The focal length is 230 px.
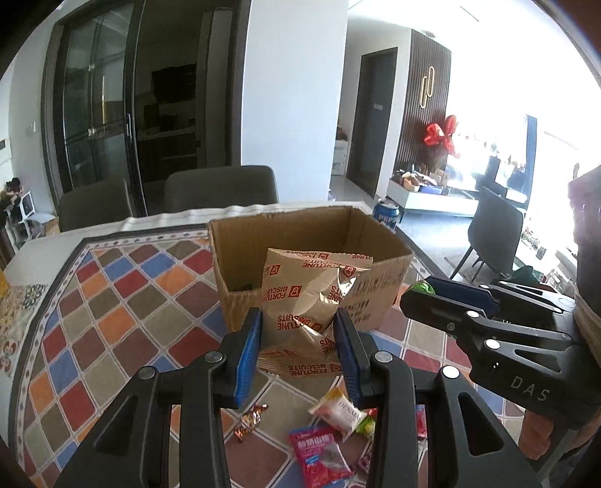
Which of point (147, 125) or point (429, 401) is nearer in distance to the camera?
point (429, 401)

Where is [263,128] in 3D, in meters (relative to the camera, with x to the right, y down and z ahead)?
(-0.199, -0.749, 1.205)

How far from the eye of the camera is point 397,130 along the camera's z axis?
7.047 feet

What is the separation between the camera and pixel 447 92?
1791mm

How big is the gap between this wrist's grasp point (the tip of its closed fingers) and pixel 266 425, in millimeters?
192

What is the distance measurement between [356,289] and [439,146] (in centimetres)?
280.8

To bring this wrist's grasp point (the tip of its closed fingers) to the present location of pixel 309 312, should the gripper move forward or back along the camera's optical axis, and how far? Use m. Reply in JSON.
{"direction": "back", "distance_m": 0.027}

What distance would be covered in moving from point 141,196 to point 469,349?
1.75 metres

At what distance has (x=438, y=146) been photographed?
2.14 m

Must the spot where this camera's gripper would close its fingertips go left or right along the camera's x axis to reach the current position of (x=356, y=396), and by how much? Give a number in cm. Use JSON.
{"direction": "right", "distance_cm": 2.0}

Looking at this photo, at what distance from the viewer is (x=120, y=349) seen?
0.26 metres

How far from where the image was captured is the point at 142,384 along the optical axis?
0.184 ft

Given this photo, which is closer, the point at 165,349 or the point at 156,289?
the point at 165,349

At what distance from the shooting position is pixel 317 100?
1172mm

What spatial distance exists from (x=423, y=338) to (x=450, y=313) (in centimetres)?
28.5

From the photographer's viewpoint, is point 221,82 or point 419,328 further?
point 221,82

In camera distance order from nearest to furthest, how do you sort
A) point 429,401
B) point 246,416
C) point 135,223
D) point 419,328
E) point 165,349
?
point 429,401 < point 246,416 < point 165,349 < point 419,328 < point 135,223

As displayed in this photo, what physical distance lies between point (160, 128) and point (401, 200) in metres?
3.34

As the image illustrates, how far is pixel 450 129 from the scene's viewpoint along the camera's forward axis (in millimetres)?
2018

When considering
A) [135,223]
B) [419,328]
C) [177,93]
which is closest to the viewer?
[419,328]

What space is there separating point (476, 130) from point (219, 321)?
3642 mm

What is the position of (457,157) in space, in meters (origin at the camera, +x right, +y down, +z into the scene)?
(1.835, -1.129, 2.011)

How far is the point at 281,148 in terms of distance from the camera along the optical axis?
51.70 inches

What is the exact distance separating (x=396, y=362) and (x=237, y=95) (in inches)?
55.13

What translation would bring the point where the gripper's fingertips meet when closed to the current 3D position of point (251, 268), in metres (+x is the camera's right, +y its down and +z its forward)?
(-0.072, -0.014, 0.226)

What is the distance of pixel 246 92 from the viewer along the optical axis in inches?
41.18

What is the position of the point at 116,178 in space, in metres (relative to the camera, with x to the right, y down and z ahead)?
(-0.664, -0.283, 0.619)
